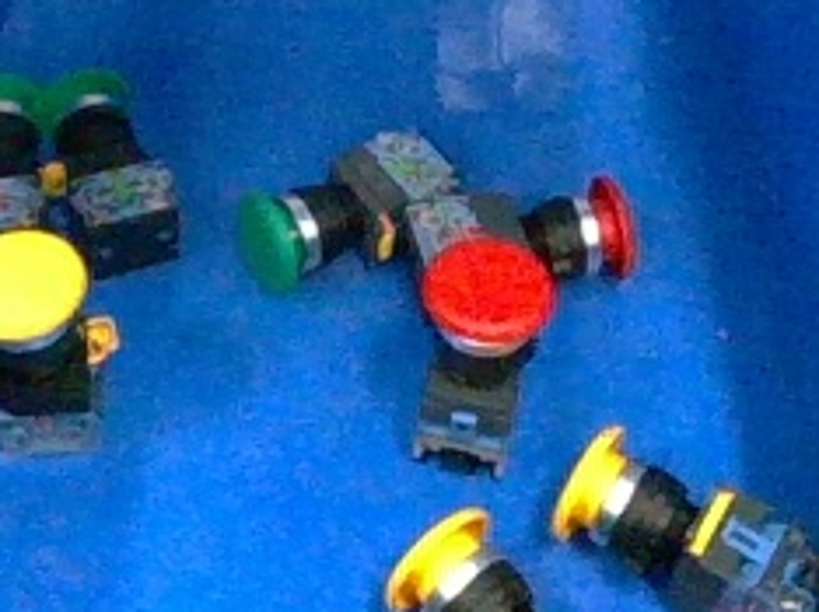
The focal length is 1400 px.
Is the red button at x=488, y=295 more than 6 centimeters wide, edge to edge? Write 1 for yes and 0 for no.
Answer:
0
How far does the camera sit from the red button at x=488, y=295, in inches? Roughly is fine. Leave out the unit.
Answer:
17
